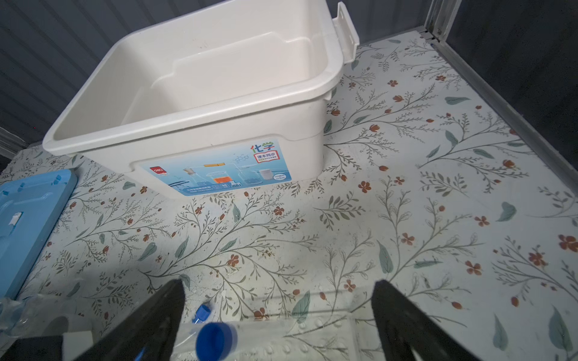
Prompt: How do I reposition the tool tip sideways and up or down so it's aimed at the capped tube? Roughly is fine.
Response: Left by 29 millimetres; down by 22 millimetres

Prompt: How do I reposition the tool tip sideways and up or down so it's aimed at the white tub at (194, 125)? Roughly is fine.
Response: Left by 73 millimetres; up by 44 millimetres

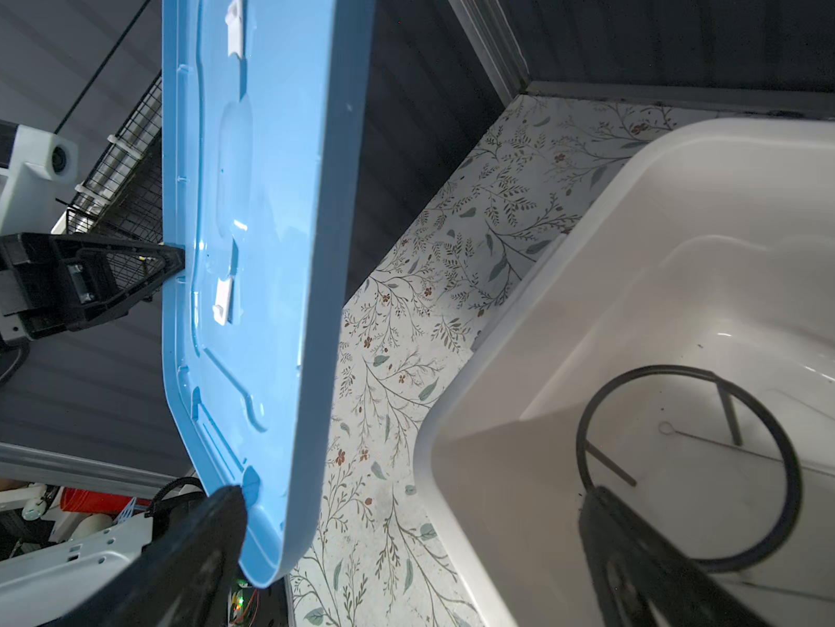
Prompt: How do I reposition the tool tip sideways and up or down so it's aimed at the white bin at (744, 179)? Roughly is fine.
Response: Right by 169 millimetres; up by 61 millimetres

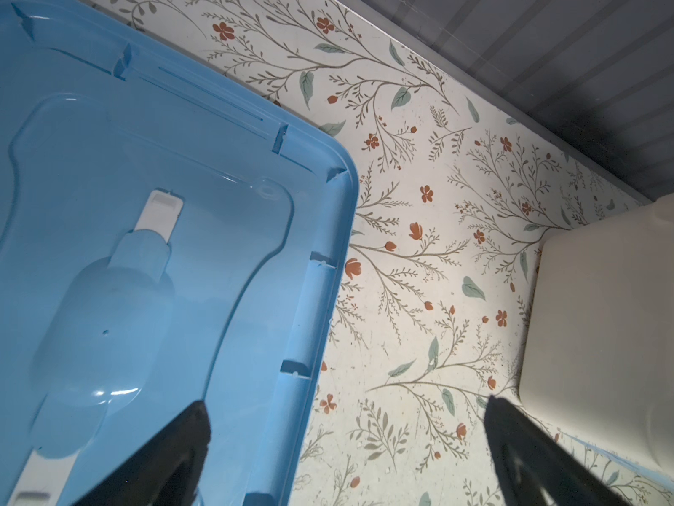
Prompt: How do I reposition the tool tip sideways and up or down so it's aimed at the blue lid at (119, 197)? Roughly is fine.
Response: Left by 137 millimetres; up by 39 millimetres

